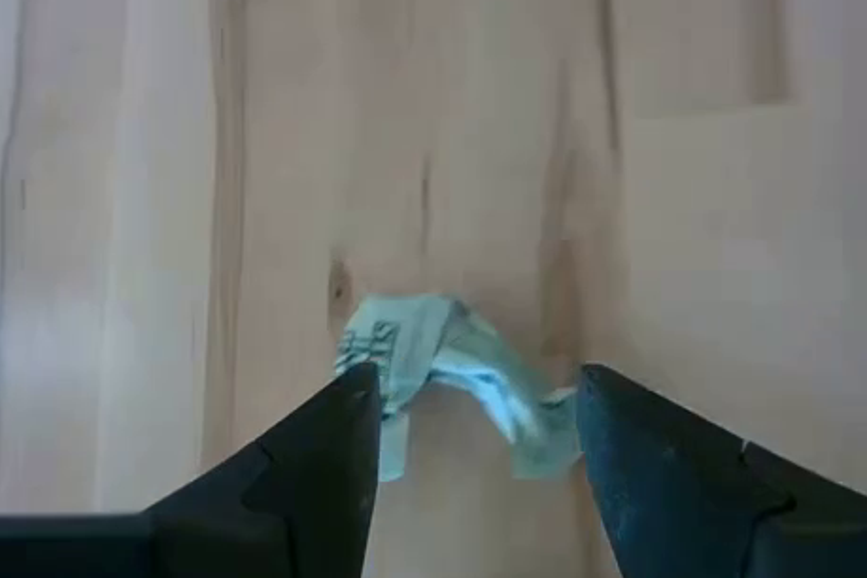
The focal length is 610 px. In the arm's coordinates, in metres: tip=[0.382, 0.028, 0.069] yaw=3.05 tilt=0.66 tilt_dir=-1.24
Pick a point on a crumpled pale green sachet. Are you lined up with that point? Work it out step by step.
Crumpled pale green sachet: at (448, 376)
Going straight down, the gripper lands at: (521, 402)
Error right in the picture ~ -0.021 m
Error up in the picture ~ 0.007 m
Picture right, in the arm's axes = (cos(yaw), sin(yaw)) = (cos(3.05), sin(3.05)) = (-0.996, 0.091)
Picture up, in the arm's axes = (-sin(yaw), cos(yaw)) = (-0.091, -0.996)
Move = error right * picture right + error up * picture up = -0.021 * (-0.996, 0.091) + 0.007 * (-0.091, -0.996) = (0.020, -0.009) m
Goal = tip + move = (0.382, 0.028) + (0.020, -0.009) = (0.402, 0.019) m
Distance to move = sqrt(0.020**2 + (-0.009)**2) = 0.022 m
Lined up (within 0.02 m)? 0.022 >= 0.02, so no
